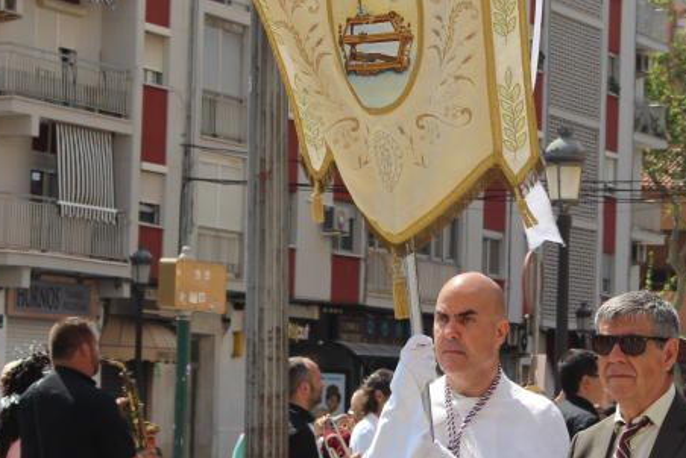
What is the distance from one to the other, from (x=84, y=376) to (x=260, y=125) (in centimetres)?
259

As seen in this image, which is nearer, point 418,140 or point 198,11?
point 418,140

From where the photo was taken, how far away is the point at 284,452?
9335 mm

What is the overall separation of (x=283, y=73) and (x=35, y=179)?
34.9m

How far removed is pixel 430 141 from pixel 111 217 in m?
36.5

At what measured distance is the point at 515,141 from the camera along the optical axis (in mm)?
8499

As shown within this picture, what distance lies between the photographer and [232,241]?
4859 cm

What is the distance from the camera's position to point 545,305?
5887 centimetres

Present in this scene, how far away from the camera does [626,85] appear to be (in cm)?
6389

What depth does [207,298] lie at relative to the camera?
42.9 meters

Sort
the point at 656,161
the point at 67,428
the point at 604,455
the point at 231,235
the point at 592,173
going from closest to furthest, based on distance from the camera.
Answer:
the point at 604,455, the point at 67,428, the point at 231,235, the point at 592,173, the point at 656,161

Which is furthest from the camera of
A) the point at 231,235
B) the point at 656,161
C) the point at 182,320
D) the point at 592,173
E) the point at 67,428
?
the point at 656,161

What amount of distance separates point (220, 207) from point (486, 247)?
1061 cm

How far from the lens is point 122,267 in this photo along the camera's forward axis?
44817mm

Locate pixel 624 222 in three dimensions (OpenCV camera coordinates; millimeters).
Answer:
(7625, -188, 64591)

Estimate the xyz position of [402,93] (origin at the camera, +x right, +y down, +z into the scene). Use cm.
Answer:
(22, -49, 866)

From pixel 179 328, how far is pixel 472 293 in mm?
33678

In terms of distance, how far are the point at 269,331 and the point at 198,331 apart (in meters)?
39.0

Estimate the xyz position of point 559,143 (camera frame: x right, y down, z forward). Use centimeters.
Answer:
(209, -83, 2307)

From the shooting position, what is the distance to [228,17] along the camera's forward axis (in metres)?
48.2

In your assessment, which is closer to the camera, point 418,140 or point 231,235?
point 418,140

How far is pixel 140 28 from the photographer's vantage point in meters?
45.4

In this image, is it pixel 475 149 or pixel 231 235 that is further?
pixel 231 235
